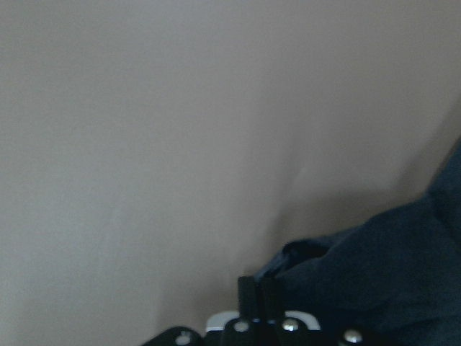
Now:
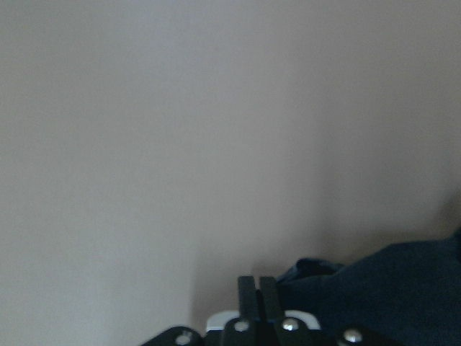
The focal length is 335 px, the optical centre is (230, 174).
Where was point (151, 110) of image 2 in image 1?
[177, 13]
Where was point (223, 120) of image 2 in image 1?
[247, 34]
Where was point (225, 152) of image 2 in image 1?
[245, 64]
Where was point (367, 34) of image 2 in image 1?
out of view
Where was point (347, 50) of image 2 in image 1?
out of view
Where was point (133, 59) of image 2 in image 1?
out of view
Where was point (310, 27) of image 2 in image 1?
out of view
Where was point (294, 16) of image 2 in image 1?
out of view
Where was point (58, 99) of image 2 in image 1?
out of view
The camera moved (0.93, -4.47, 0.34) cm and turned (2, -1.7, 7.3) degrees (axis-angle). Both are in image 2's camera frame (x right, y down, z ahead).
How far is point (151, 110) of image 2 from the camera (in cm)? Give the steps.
Match in image 1: (177, 13)
Lens distortion: small
With the camera's turn undone = (177, 13) rotated by (-2, 1.7, -7.3) degrees = (169, 35)
Parallax in y = 35 - 110 = -75 px
Pixels from centre = 35 - 174 = -139 px
Depth = (focal length × move down - pixels from centre × move ahead) / parallax = (335 × (-4.47) - (-139) × 0.34) / (-75) = (-1497.45 - (-47.26)) / (-75) = -1450.19 / (-75) = 19.3 cm
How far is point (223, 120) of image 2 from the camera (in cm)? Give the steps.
Match in image 1: (247, 34)
Lens distortion: small
With the camera's turn undone = (247, 34) rotated by (-2, 1.7, -7.3) degrees = (240, 46)
Parallax in y = 46 - 120 = -74 px
Pixels from centre = 46 - 174 = -128 px
Depth = (focal length × move down - pixels from centre × move ahead) / parallax = (335 × (-4.47) - (-128) × 0.34) / (-74) = (-1497.45 - (-43.52)) / (-74) = -1453.93 / (-74) = 19.6 cm
